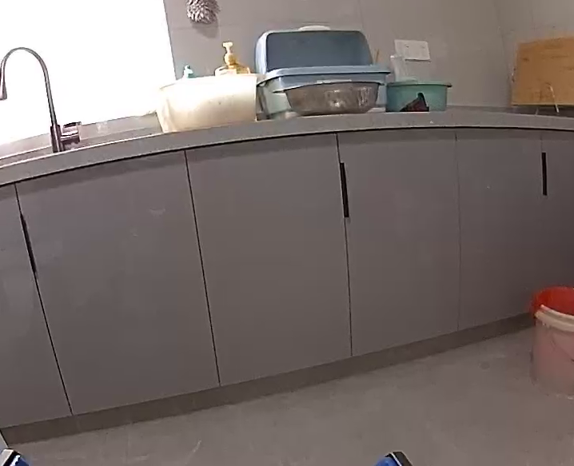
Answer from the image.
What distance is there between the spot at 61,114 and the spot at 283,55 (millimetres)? 779 millimetres
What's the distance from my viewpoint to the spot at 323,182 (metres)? 1.311 metres
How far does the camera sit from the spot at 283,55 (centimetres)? 157.7 centimetres
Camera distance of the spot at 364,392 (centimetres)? 136.9 centimetres
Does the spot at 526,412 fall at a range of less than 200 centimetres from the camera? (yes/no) yes
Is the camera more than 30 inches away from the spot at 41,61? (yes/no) yes
